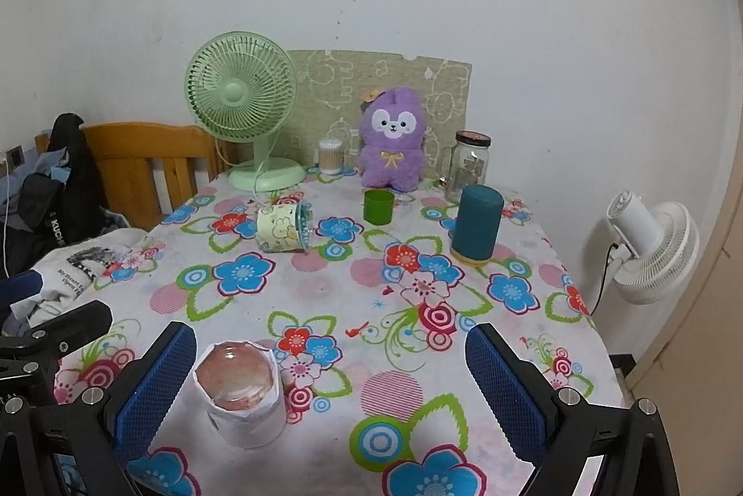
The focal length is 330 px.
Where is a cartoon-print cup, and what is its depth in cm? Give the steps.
Position in the image: (281, 225)
Edge pixels: (280, 204), (284, 251)
Span in pixels = sqrt((284 - 280)^2 + (251 - 204)^2) = 47 px
Actual span ≈ 6.5 cm
Distance = focal length * actual span / span in pixels = 330 * 6.5 / 47 = 45.6 cm
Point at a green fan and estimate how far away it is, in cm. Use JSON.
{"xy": [240, 79], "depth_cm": 51.1}
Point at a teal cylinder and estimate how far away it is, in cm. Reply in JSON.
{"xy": [480, 203], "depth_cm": 40.0}
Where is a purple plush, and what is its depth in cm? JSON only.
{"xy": [392, 127], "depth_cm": 62.8}
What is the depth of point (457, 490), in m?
0.181
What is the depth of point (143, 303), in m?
0.363
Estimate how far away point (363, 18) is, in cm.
59.6
